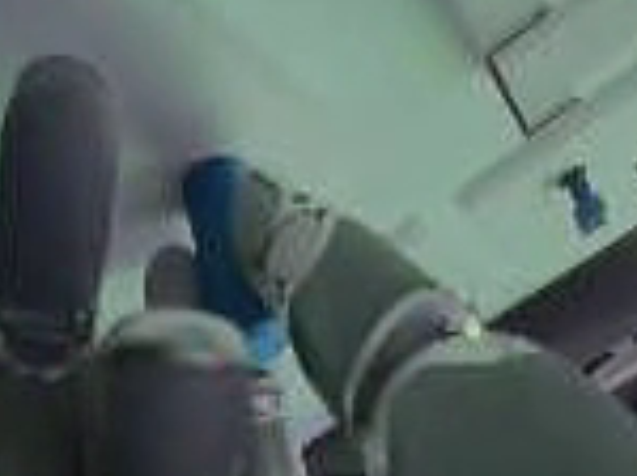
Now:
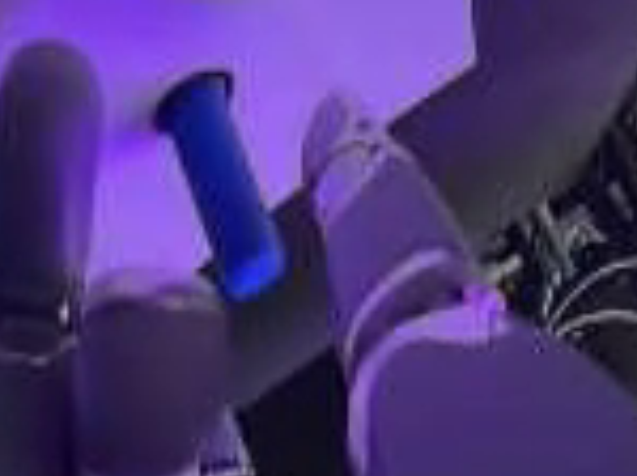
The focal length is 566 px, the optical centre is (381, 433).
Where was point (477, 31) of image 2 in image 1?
out of view
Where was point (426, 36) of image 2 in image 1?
out of view
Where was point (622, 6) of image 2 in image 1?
out of view
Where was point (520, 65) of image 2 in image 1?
out of view
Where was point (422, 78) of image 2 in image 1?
out of view
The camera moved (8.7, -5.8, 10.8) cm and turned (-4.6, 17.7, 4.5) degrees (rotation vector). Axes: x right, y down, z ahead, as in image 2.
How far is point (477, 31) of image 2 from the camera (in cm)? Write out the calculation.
Match in image 1: out of view, so can't triangulate
Estimated depth ≈ 19.4 cm
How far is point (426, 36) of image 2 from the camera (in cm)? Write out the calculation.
Match in image 1: out of view, so can't triangulate
Estimated depth ≈ 17.8 cm
